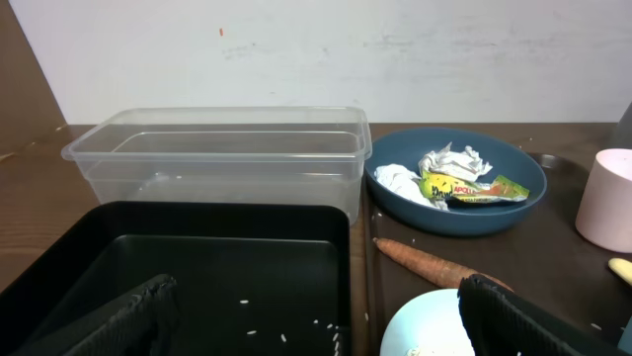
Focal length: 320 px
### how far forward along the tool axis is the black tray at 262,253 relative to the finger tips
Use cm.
18.9 cm more.

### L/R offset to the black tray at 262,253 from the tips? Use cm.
From here, 5.7 cm to the left.

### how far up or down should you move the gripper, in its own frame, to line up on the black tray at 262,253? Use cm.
It's 14.1 cm down in the gripper's frame.

